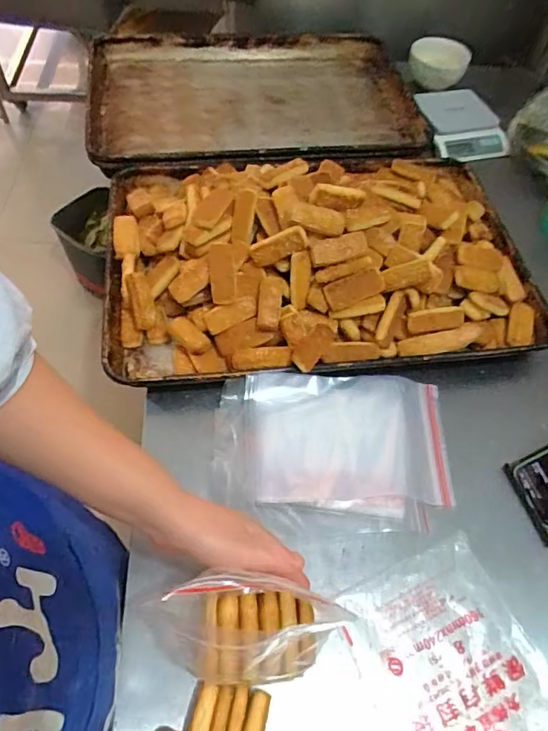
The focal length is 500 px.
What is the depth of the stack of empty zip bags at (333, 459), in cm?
58.5
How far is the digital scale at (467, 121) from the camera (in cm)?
97.1
